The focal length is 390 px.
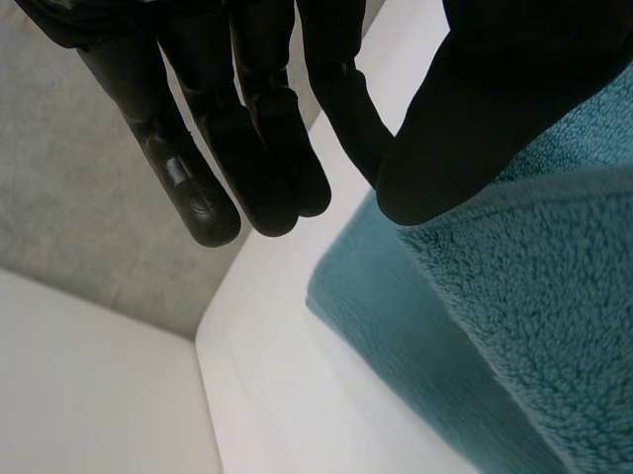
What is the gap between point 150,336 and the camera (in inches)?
23.20

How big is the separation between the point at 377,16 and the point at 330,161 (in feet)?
1.073

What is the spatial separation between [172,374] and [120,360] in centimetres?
6.9

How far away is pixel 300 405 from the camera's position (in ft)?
1.051

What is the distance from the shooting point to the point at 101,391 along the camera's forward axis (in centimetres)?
40.6

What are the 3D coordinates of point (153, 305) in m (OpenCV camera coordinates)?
(-0.269, 0.108, 0.636)

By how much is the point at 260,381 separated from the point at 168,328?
1.051ft

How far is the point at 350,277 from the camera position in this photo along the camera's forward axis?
347 mm

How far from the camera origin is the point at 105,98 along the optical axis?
551 mm

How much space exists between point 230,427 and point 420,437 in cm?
25.8

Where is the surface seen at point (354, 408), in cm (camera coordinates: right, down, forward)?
(2.6, 11.6, 26.7)

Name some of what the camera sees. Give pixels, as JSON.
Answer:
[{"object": "towel", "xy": [515, 326]}]

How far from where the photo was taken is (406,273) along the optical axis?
287 mm

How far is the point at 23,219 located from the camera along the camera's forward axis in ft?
1.784

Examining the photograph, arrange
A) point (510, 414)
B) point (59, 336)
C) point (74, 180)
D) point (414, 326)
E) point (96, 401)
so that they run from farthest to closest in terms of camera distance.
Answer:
point (74, 180) > point (59, 336) > point (96, 401) > point (414, 326) > point (510, 414)

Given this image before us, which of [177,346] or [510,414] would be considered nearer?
[510,414]

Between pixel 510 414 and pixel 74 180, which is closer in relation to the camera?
pixel 510 414

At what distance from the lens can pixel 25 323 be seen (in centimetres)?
44.8
